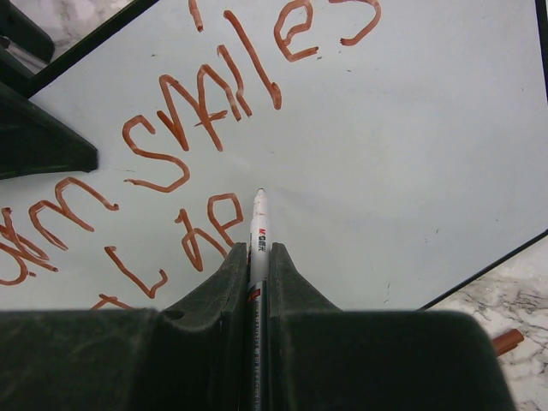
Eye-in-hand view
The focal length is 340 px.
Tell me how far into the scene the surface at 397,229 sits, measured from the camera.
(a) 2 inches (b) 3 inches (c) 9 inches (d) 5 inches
(c) 9 inches
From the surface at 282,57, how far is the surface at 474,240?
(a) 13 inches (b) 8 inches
(b) 8 inches
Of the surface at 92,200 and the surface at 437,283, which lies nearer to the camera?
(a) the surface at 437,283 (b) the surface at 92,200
(b) the surface at 92,200
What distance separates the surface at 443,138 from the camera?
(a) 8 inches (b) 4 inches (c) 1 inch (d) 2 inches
(a) 8 inches
